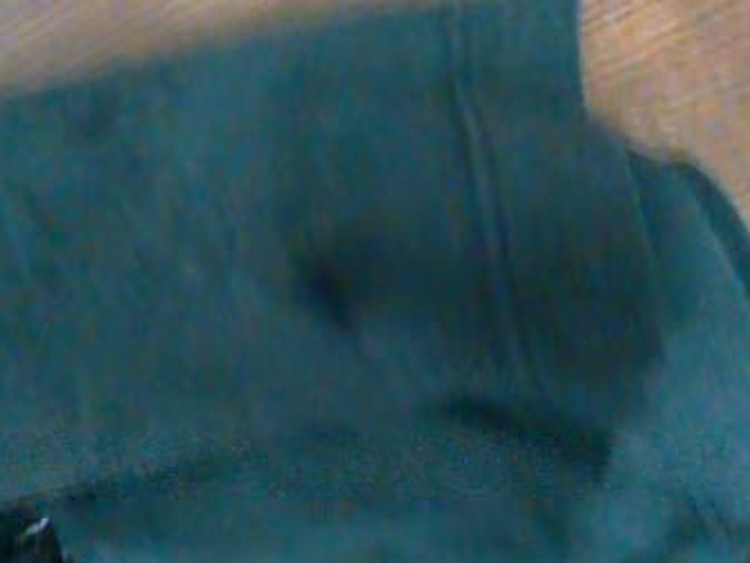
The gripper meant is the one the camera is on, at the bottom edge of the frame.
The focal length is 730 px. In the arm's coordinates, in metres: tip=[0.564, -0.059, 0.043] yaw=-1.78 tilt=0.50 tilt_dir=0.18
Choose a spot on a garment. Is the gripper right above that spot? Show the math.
Garment: at (280, 280)
Where the gripper would land: (451, 484)
Error right in the picture: about -0.034 m
Error up in the picture: about 0.039 m
Picture right, in the arm's axes = (cos(yaw), sin(yaw)) = (cos(-1.78), sin(-1.78)) = (-0.208, -0.978)
Picture up, in the arm's axes = (-sin(yaw), cos(yaw)) = (0.978, -0.208)
Move = error right * picture right + error up * picture up = -0.034 * (-0.208, -0.978) + 0.039 * (0.978, -0.208) = (0.045, 0.025) m
Target = tip + move = (0.564, -0.059) + (0.045, 0.025) = (0.609, -0.034) m
Length of the move = sqrt(0.045^2 + 0.025^2) = 0.051 m
Lined up (within 0.02 m)? 0.051 >= 0.02, so no
